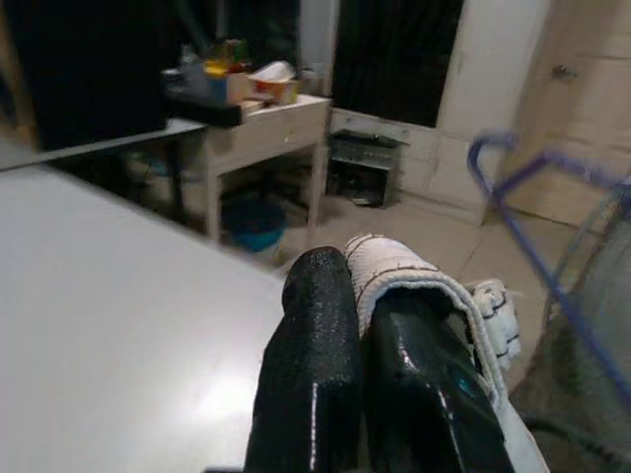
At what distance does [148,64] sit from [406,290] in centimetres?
92.8

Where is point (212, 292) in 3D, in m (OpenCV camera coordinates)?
(-0.111, 0.056, 0.403)

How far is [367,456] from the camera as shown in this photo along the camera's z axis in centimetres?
6.5

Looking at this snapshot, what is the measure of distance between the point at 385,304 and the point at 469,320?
0.02 meters

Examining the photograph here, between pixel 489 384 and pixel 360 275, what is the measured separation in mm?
31

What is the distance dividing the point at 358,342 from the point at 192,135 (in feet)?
3.20

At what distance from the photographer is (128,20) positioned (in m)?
0.78

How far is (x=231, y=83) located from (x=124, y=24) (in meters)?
0.34

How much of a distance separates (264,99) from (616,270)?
3.317ft

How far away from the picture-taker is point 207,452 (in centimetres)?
25.2

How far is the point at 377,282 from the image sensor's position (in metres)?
0.07

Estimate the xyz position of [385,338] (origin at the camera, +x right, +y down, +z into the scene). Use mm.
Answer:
(10, 16, 63)

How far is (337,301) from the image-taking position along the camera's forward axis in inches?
2.72

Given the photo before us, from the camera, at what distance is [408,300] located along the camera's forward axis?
0.07m

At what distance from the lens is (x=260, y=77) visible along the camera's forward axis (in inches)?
49.92

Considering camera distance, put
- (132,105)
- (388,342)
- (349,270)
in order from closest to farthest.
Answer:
(388,342), (349,270), (132,105)

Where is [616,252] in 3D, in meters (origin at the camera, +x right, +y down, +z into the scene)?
(0.316, 0.017, 0.433)

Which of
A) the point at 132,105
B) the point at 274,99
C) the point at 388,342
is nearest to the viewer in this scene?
the point at 388,342

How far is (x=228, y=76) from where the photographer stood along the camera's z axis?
106.0cm

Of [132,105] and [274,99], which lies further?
[274,99]

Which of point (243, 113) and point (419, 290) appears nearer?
point (419, 290)

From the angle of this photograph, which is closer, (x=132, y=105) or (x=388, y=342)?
(x=388, y=342)

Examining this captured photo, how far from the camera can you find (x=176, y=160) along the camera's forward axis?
3.236 ft
